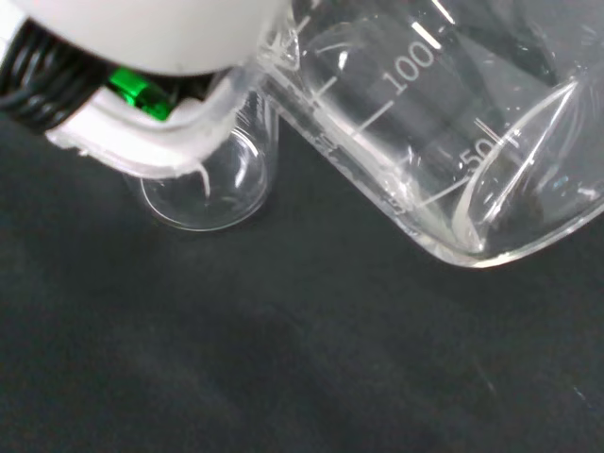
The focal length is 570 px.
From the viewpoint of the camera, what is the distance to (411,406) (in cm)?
21.1

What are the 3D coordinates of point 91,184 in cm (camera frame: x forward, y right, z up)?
(24.2, -8.9, 1.8)

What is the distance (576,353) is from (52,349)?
196 mm

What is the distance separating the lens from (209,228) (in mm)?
236

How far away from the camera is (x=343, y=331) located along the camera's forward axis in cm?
22.1

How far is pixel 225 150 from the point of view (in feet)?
0.823

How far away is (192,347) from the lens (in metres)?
0.215

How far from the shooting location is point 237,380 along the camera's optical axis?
0.692 feet

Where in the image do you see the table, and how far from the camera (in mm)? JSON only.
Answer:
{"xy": [226, 321], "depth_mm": 220}

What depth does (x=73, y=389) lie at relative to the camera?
206 mm

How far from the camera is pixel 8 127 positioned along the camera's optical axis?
0.252 m

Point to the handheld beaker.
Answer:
(444, 142)

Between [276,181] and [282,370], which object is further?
[276,181]

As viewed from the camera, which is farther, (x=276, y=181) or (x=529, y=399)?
(x=276, y=181)

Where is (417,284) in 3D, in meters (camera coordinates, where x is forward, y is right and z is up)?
(0.232, 0.045, -0.023)

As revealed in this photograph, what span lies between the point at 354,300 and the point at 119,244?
9.6 cm

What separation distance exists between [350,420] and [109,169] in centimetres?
14.2

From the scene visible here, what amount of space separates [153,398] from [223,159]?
101 millimetres
